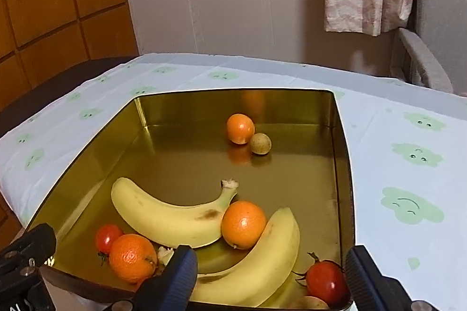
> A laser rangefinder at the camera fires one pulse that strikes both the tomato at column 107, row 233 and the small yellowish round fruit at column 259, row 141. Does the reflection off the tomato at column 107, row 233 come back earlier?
yes
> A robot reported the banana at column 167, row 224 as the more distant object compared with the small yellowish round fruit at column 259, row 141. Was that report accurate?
no
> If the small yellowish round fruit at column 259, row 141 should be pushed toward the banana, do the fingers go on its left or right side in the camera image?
right
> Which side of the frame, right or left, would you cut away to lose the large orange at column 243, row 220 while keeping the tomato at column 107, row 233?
right
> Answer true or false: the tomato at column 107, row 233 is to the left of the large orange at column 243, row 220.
true
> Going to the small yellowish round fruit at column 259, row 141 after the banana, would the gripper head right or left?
right
